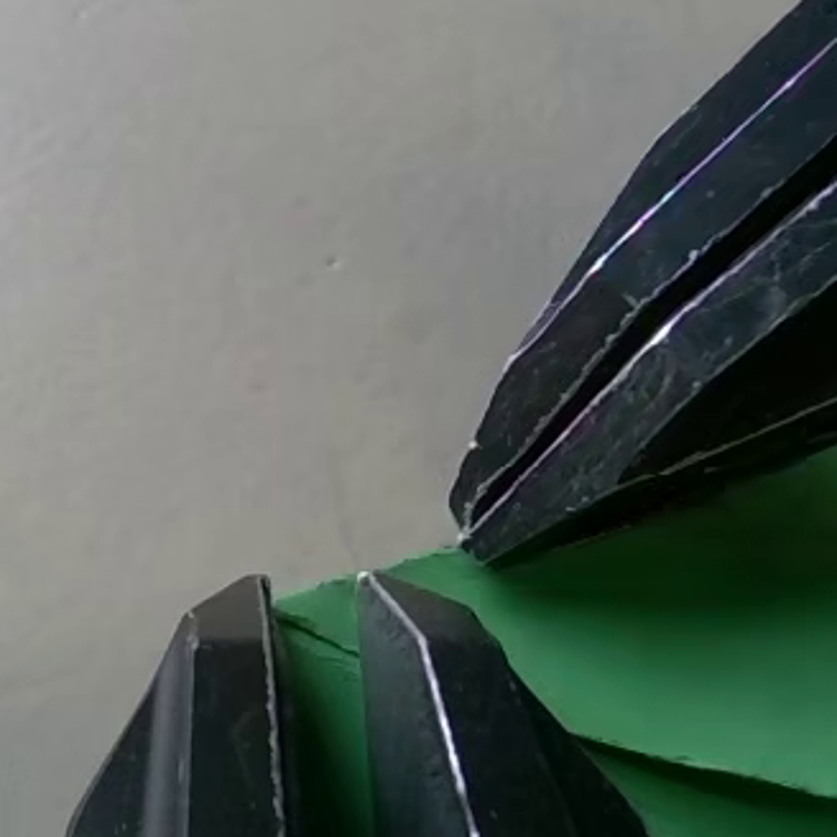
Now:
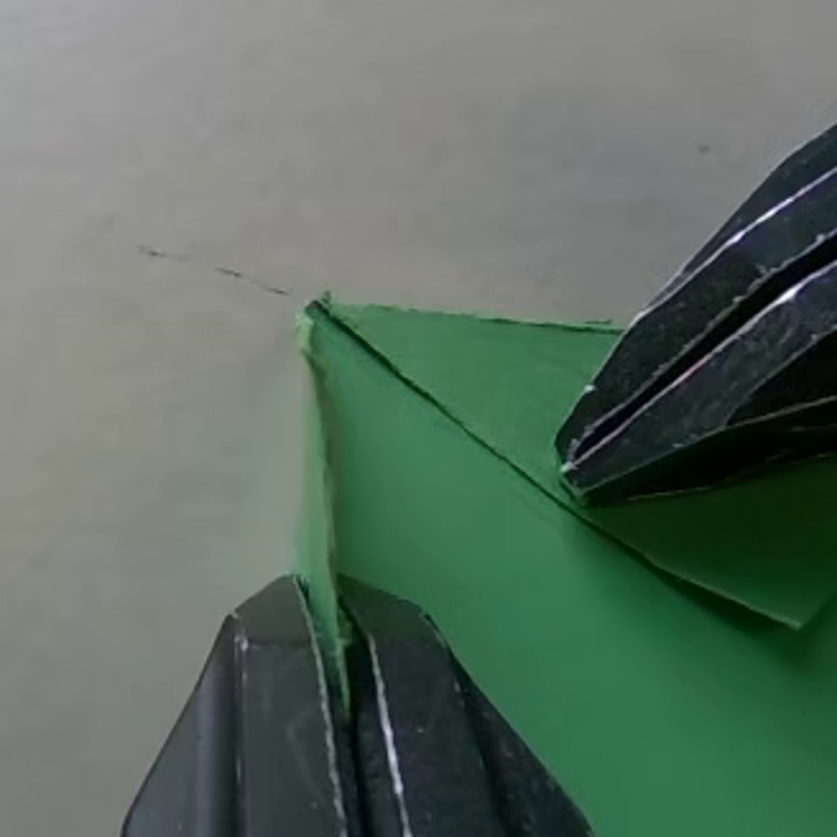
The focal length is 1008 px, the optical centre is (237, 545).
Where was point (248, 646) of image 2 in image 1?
on the gripper
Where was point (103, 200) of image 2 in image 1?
hidden
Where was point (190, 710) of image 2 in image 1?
on the gripper
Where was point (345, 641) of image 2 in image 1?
on the gripper
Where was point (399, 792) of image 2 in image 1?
on the gripper
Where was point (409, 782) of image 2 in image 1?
on the gripper
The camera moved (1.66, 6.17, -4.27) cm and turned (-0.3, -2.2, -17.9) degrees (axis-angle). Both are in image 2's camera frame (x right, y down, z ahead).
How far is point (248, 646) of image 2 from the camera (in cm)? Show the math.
Same point in image 1: it moves with the camera, so can't triangulate
Depth by eye ≈ 7.6 cm
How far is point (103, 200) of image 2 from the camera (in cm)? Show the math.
Same point in image 1: hidden, so can't triangulate
Depth by eye ≈ 13.8 cm
